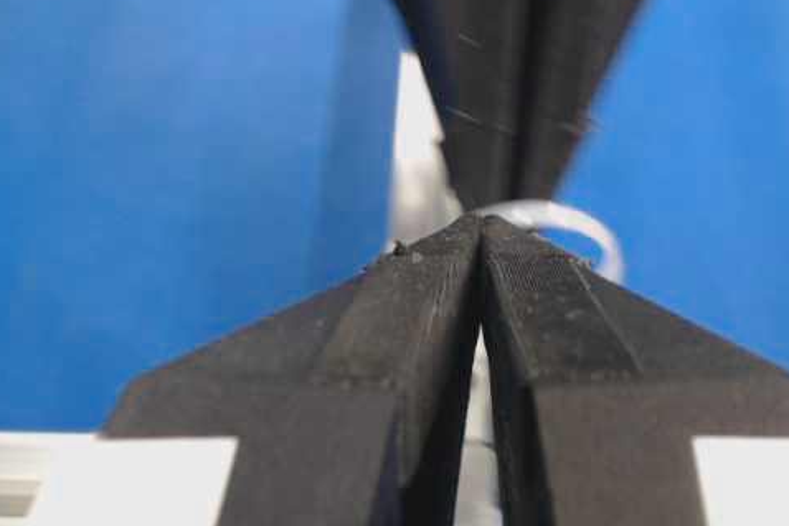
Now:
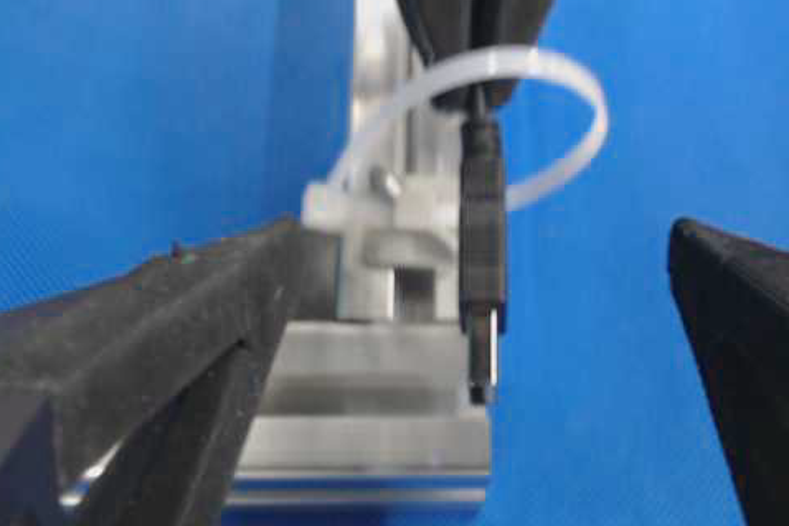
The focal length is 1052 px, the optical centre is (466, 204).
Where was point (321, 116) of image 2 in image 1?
[359, 254]
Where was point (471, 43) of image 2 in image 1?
[502, 196]
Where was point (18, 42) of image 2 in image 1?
[91, 179]
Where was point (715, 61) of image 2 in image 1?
[716, 216]
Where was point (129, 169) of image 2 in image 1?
[185, 296]
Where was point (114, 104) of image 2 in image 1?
[174, 238]
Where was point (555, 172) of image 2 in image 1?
hidden
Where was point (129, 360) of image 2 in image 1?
on the gripper
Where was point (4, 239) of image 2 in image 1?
[70, 357]
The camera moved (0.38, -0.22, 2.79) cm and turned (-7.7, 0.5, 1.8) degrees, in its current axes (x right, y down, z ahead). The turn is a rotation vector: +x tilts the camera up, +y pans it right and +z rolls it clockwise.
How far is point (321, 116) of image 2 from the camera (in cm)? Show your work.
Match in image 1: (359, 254)
Lens distortion: small
Corrected for the turn = (359, 254) rotated by (7.7, -0.5, -1.8) degrees = (349, 116)
Parallax in x = 349 - 321 = 28 px
Pixels from centre = 349 - 466 = -117 px
Depth = (focal length · move right - pixels from centre · move ahead) / parallax = (1052 · 0.38 - (-117) · 2.79) / 28 = (399.76 - (-326.43)) / 28 = 726.19 / 28 = 25.9 cm
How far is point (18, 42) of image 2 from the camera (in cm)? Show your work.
Match in image 1: (91, 179)
Lens distortion: small
Corrected for the turn = (91, 179) rotated by (7.7, -0.5, -1.8) degrees = (73, 48)
Parallax in x = 73 - 18 = 55 px
Pixels from centre = 73 - 466 = -393 px
Depth = (focal length · move right - pixels from centre · move ahead) / parallax = (1052 · 0.38 - (-393) · 2.79) / 55 = (399.76 - (-1096.47)) / 55 = 1496.23 / 55 = 27.2 cm
